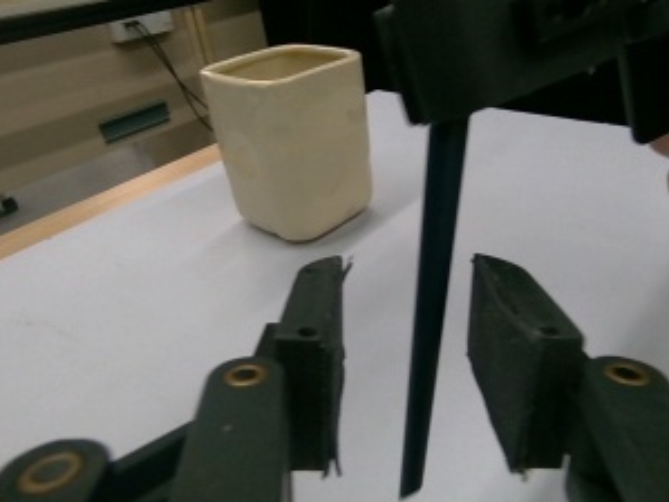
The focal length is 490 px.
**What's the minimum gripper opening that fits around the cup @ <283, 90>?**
About 9.3 cm.

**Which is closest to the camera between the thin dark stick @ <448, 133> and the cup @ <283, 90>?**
The thin dark stick.

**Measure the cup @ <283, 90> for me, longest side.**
About 13.3 cm.

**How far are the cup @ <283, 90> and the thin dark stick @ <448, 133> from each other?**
About 19.7 cm.

